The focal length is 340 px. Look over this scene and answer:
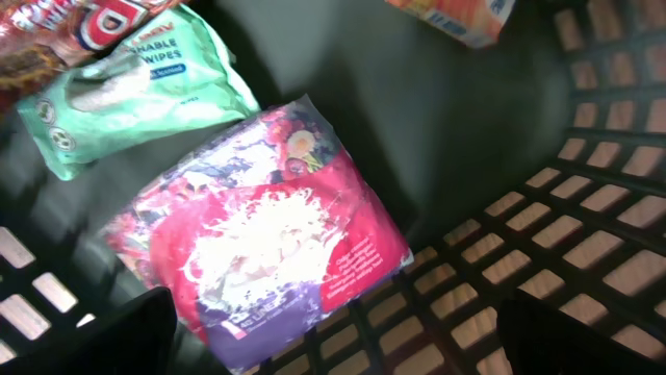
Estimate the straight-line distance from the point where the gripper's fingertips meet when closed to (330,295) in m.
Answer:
0.099

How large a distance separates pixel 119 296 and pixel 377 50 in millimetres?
237

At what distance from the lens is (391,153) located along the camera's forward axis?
23.3 cm

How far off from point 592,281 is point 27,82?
284 mm

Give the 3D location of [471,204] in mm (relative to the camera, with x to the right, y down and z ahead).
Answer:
(98, 12, 244)

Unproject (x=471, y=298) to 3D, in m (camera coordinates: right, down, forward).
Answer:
(0.075, 0.060, 0.185)

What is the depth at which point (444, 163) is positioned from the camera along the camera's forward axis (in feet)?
0.782

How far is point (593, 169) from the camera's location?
21.0 centimetres

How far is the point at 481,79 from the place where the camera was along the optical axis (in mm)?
230

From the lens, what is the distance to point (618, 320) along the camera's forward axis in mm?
139

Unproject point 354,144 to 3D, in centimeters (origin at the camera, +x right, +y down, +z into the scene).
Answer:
(1.2, -3.0, 22.8)

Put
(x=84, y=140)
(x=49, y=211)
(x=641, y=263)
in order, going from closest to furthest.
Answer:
(x=641, y=263), (x=84, y=140), (x=49, y=211)

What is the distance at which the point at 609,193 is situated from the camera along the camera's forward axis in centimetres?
19.0

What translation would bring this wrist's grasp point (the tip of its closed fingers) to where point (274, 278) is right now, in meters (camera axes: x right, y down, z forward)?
(-0.032, 0.015, 0.086)

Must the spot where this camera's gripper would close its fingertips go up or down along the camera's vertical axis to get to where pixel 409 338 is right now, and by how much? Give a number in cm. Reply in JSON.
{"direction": "down", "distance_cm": 4.9}

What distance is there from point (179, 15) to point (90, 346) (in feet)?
0.544

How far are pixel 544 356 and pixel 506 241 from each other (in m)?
0.141

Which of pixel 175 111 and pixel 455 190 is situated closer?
pixel 175 111

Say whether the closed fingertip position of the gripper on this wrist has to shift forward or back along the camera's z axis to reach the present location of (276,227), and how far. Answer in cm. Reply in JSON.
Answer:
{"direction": "forward", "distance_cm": 8.1}

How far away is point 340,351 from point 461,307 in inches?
3.00

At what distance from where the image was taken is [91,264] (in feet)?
0.720

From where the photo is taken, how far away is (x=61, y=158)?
0.184 m

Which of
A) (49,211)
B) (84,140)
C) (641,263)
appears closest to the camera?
(641,263)

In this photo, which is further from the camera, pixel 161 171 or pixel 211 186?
pixel 161 171

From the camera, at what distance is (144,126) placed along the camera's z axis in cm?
17.9

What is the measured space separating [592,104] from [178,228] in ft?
0.877
